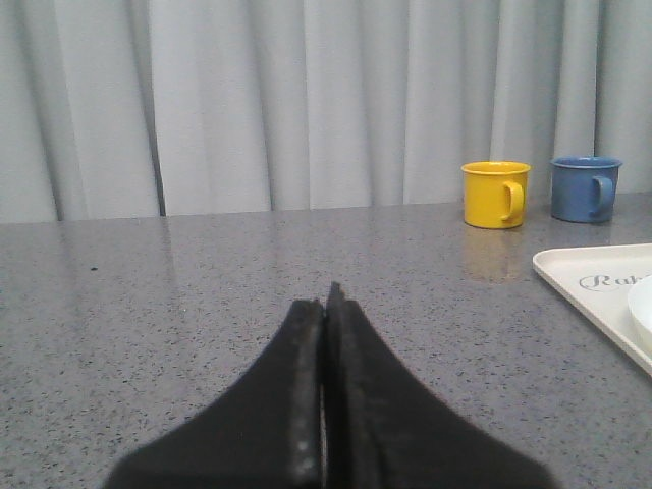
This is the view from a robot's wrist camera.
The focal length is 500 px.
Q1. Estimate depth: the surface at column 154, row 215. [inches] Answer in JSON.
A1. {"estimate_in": 28}

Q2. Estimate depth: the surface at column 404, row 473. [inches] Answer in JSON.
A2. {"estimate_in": 2}

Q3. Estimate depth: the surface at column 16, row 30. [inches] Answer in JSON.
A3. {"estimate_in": 25}

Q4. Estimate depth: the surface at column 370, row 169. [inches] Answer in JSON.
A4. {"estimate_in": 28}

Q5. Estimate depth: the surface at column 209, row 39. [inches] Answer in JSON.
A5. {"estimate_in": 25}

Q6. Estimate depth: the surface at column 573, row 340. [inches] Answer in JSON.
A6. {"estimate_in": 13}

